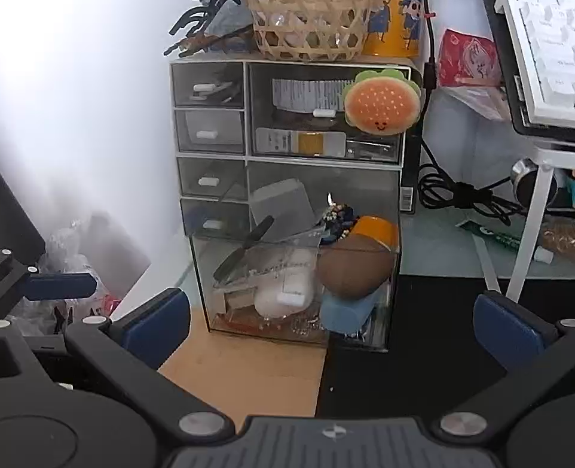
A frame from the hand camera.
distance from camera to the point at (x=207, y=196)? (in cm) 44 centimeters
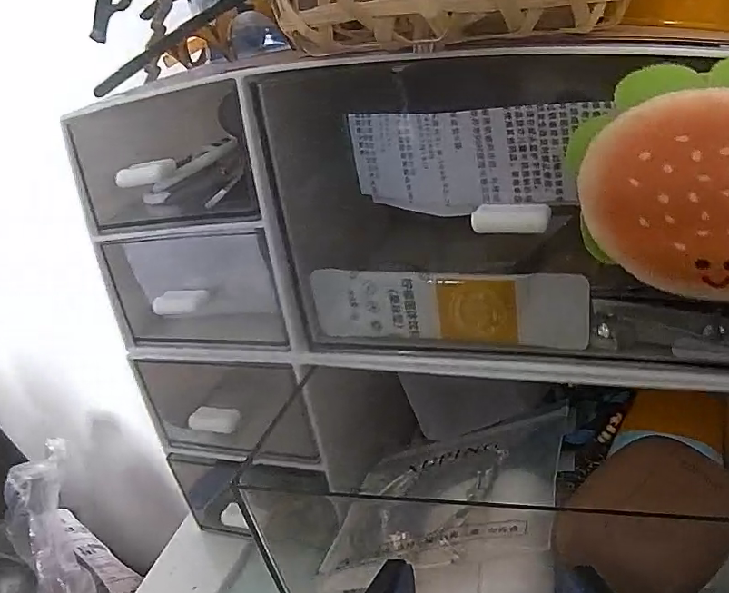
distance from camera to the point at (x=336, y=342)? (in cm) 21 centimeters
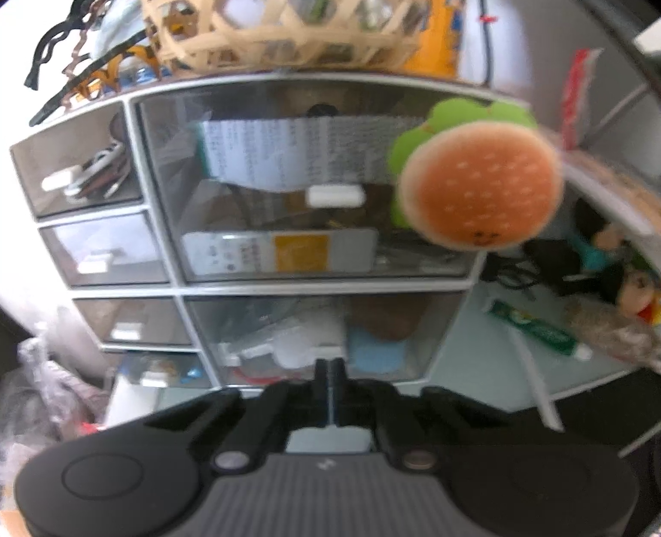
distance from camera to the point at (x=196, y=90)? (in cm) 9 centimeters
